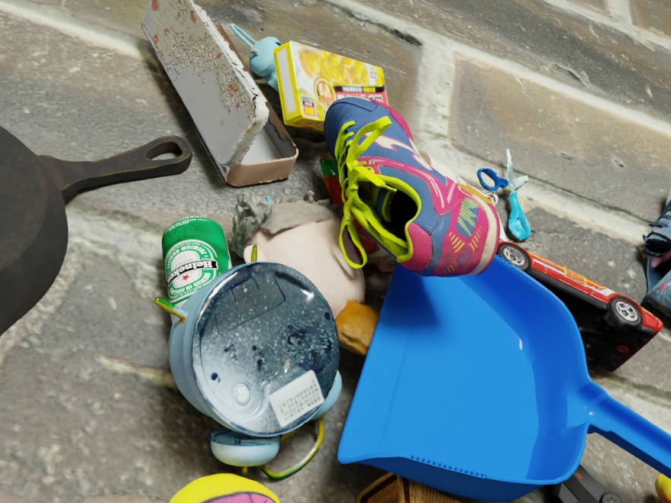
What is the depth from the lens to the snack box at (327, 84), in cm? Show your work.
Edge pixels: (277, 84), (385, 84)
Physical size across the view ≈ 10.9 cm
Size in the image = 385 - 277 = 108 px
Focal length ≈ 700 px
Depth = focal length × physical size / size in the image = 700 × 10.9 / 108 = 70.6 cm
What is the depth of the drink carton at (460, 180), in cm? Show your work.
Edge pixels: (423, 150), (508, 240)
Physical size across the view ≈ 12.6 cm
Size in the image = √((508 - 423)² + (240 - 150)²) = 124 px
Depth = focal length × physical size / size in the image = 700 × 12.6 / 124 = 71.1 cm
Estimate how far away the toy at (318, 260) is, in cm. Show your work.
Edge pixels: (237, 196), (377, 320)
Physical size across the view ≈ 15.4 cm
Size in the image = √((377 - 237)² + (320 - 196)²) = 187 px
Depth = focal length × physical size / size in the image = 700 × 15.4 / 187 = 57.6 cm
